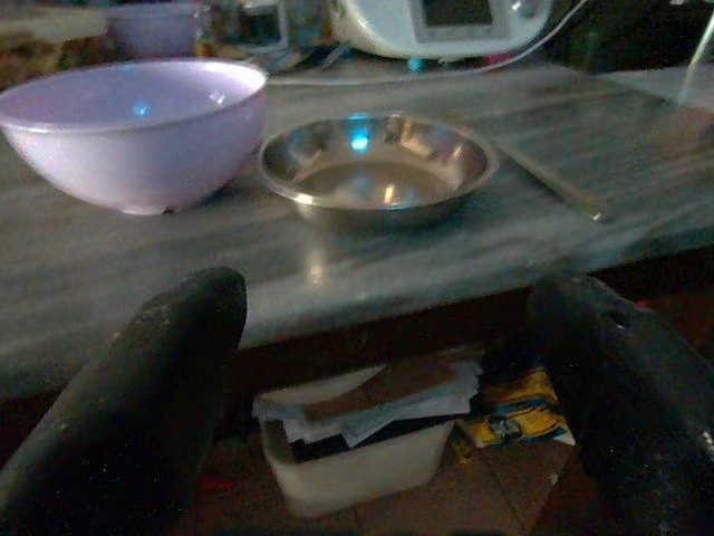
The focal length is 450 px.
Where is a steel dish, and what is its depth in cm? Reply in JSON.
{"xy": [377, 168], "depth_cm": 30.9}
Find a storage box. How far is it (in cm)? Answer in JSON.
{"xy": [357, 452], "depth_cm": 71.7}
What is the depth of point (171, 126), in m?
0.211
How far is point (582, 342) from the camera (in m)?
0.080
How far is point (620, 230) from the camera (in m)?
0.257
